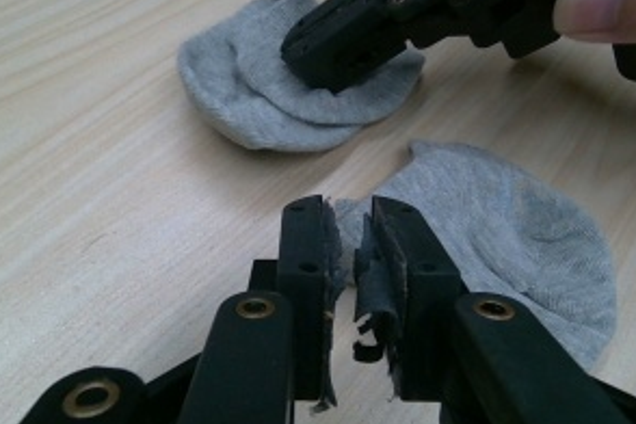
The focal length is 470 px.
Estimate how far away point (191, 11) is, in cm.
21.1
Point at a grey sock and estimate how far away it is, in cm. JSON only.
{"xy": [524, 243], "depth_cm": 14.5}
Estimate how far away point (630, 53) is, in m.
0.176
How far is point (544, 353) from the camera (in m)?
0.062
